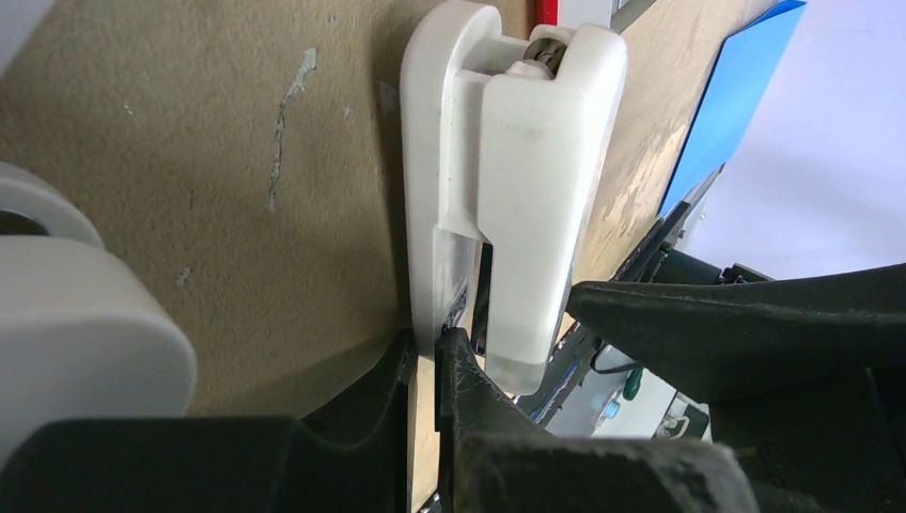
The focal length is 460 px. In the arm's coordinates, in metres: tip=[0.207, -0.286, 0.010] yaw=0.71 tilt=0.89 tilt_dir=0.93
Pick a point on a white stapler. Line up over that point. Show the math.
White stapler: pixel (508, 100)
Spot straight below the gripper: (435, 338)
Offset right in the image ≈ -0.011 m (measured in the arm's xy plane; from this camera angle, the point appears right of the landing spot)
Offset up in the image ≈ 0.086 m
Image right, in the arm's axes = (cos(yaw), sin(yaw)) = (cos(0.71), sin(0.71)) = (0.758, 0.652)
Image up, in the arm's axes = (-sin(yaw), cos(yaw)) = (-0.652, 0.758)
Move = offset right · image right + offset up · image up = -0.011 · (0.758, 0.652) + 0.086 · (-0.652, 0.758) = (-0.064, 0.058) m
Goal = tip + move = (0.207, -0.286) + (-0.064, 0.058) = (0.143, -0.228) m
Length of the move = √((-0.064)² + 0.058²) = 0.086 m
Lined up before moving (within 0.02 m)? 0.086 ≥ 0.02, so no
